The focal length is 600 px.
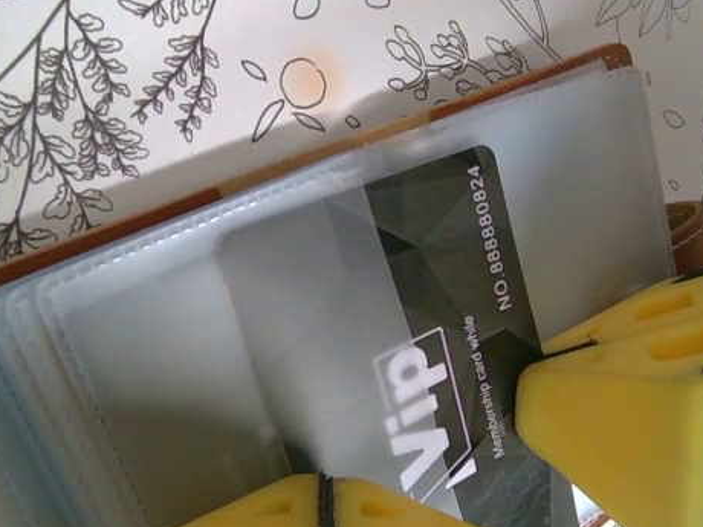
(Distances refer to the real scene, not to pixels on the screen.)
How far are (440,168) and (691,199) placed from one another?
10.6 centimetres

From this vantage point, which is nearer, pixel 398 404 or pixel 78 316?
pixel 78 316

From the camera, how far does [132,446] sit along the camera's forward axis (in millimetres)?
79

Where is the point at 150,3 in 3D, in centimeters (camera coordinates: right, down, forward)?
(-3.1, -4.0, 9.2)

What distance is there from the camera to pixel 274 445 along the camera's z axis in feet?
0.29

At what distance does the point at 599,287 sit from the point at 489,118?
0.05 metres

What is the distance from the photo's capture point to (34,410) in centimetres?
7.3

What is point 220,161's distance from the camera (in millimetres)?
98

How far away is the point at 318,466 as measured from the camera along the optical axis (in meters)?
0.09

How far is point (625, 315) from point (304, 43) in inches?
3.10

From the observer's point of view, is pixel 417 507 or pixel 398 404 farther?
pixel 398 404

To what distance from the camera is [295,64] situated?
0.11 metres

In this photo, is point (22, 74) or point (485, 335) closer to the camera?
point (22, 74)

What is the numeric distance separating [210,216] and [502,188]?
0.06 m

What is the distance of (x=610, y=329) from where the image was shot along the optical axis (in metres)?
0.11

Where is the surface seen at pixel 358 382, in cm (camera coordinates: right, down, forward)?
(0.1, 1.9, 9.6)

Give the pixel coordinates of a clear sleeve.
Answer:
(156, 364)

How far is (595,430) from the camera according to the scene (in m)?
0.10
